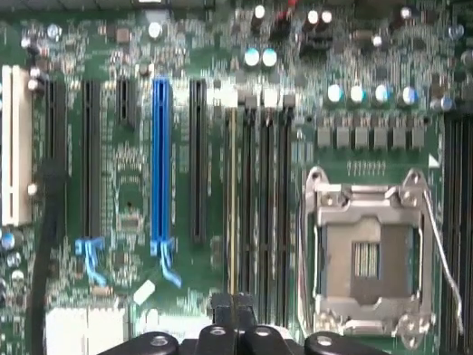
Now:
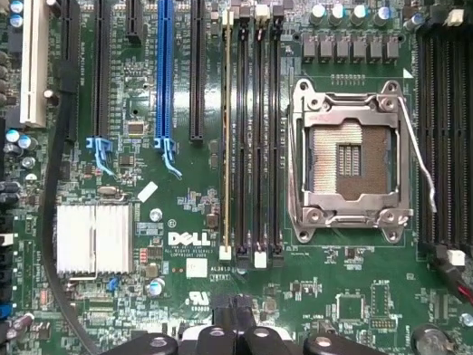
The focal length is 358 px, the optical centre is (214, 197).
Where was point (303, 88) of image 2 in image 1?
[315, 178]
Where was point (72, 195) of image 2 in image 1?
[62, 295]
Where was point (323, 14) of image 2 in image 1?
[339, 98]
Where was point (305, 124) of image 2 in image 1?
[318, 221]
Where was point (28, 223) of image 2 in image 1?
[16, 324]
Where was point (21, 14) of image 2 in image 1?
[0, 98]
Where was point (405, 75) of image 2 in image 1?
[431, 163]
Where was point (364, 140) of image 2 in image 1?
[383, 239]
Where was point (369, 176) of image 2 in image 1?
[387, 278]
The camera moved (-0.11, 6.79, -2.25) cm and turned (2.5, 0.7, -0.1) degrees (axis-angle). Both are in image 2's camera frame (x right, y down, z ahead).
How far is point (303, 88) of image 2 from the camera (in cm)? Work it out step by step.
In image 1: (315, 178)
Lens distortion: small
With the camera's turn undone = (315, 178) rotated by (-2.5, -0.7, 0.1) degrees = (310, 194)
Parallax in y = 194 - 88 = 106 px
Pixels from centre = 194 - 197 = -3 px
Depth = (focal length * move down - pixels from centre * move ahead) / parallax = (358 * 6.79 - (-3) * (-2.25)) / 106 = (2430.82 - 6.75) / 106 = 2424.07 / 106 = 22.9 cm
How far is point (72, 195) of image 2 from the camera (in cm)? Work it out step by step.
In image 1: (62, 295)
Lens distortion: small
With the camera's turn undone = (62, 295) rotated by (-2.5, -0.7, 0.1) degrees = (55, 312)
Parallax in y = 312 - 195 = 117 px
Pixels from centre = 312 - 197 = 115 px
Depth = (focal length * move down - pixels from centre * move ahead) / parallax = (358 * 6.79 - 115 * (-2.25)) / 117 = (2430.82 - (-258.75)) / 117 = 2689.57 / 117 = 23.0 cm
